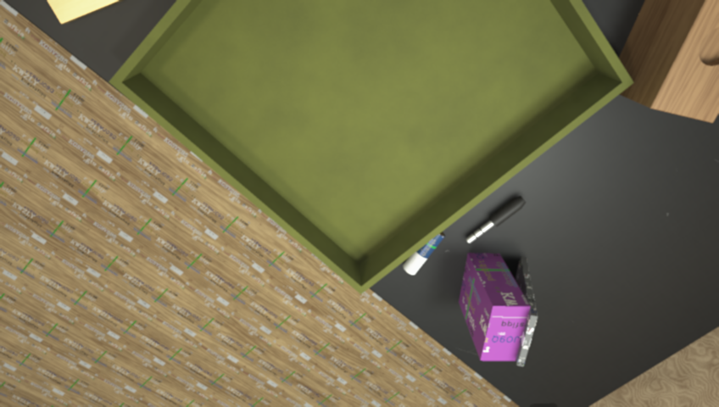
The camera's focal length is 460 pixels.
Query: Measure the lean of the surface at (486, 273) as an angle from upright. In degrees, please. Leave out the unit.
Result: 0
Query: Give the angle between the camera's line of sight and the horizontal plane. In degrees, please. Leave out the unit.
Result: 63
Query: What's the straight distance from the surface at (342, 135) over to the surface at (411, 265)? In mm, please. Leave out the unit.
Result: 142
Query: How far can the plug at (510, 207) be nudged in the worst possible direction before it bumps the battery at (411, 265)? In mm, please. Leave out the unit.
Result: 22
